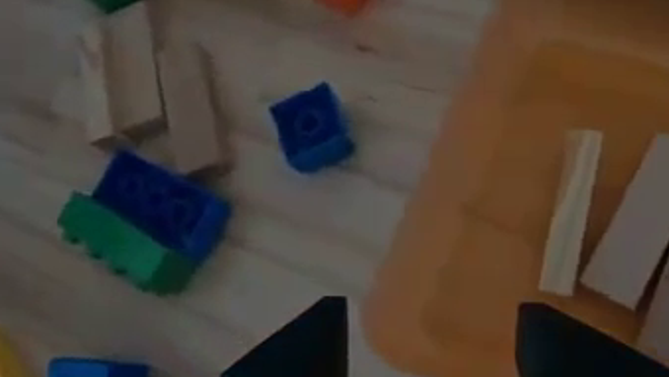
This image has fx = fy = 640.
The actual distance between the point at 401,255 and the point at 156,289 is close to 0.118 m.
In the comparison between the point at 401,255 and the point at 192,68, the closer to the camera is the point at 401,255.
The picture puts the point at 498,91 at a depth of 0.310 m.
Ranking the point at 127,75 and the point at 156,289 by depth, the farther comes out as the point at 127,75.
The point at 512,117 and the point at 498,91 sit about 0.015 m from each other.
